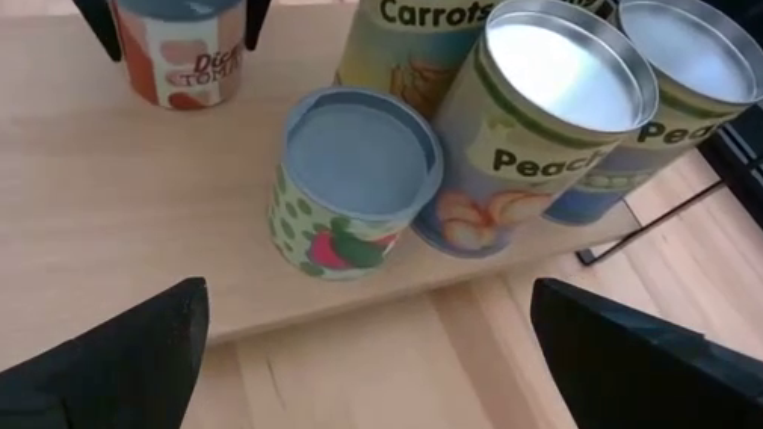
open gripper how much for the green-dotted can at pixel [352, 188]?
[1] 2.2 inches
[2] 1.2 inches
1

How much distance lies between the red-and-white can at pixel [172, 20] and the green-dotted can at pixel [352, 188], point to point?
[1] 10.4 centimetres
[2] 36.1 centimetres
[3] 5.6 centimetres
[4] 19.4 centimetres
1

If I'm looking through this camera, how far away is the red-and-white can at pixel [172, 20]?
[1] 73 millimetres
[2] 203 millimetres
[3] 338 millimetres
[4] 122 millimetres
2

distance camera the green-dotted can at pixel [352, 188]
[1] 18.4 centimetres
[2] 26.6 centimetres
1

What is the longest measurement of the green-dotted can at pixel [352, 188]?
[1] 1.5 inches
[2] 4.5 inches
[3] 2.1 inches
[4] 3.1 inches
4

